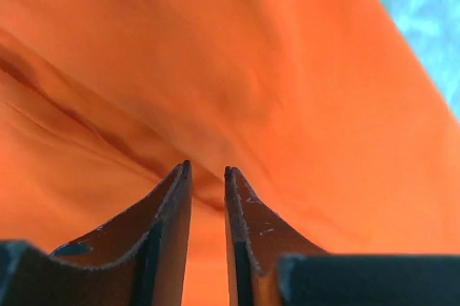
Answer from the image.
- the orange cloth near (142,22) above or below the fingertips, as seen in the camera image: Above
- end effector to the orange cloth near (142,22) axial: 3.9 cm
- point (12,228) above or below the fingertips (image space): Below
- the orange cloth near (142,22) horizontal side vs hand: Left
